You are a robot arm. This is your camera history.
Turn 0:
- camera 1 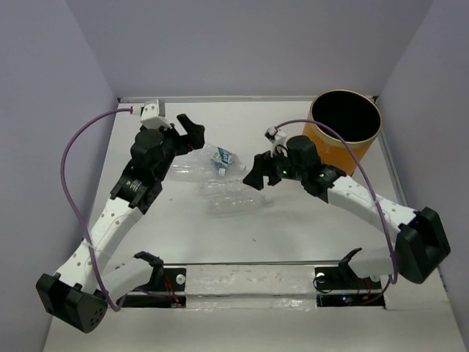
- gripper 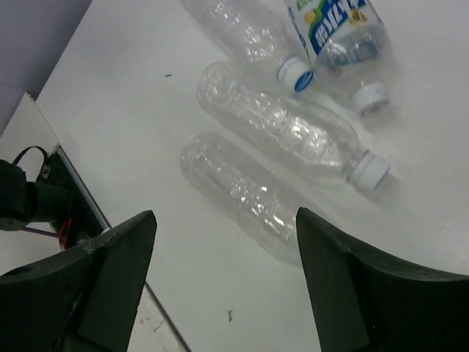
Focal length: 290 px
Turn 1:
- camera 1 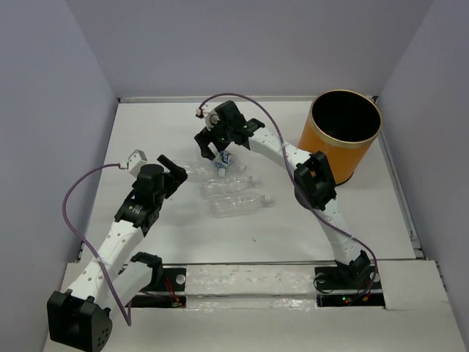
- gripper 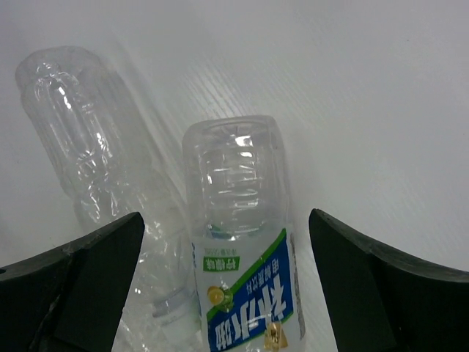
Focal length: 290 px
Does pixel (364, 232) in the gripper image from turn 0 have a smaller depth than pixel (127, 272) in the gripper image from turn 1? no
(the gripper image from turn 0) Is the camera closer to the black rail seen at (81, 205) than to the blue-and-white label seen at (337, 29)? no
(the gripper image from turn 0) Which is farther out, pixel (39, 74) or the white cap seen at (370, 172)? pixel (39, 74)
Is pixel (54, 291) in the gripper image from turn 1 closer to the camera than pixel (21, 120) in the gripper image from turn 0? yes
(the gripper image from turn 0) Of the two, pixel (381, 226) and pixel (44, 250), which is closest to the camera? pixel (381, 226)
